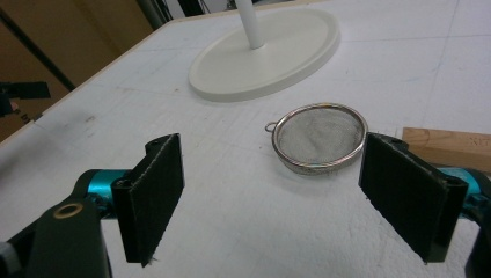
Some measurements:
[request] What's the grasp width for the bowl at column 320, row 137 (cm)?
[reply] 7.0
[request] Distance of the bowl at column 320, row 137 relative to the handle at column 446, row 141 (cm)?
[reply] 8.0
